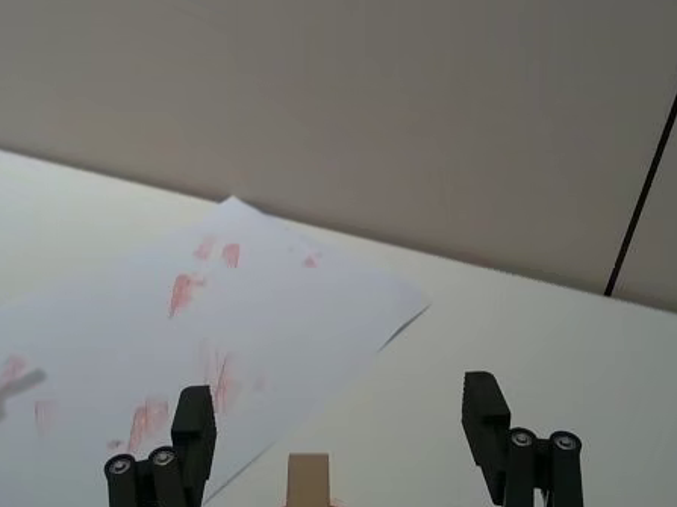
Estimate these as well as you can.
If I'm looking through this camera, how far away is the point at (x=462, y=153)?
453 millimetres
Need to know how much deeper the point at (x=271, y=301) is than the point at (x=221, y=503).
125 millimetres
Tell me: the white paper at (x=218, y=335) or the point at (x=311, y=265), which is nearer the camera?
the white paper at (x=218, y=335)
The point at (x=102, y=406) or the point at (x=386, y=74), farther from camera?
the point at (x=386, y=74)
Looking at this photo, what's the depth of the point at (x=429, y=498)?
309 millimetres
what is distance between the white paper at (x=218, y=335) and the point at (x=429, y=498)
166 millimetres
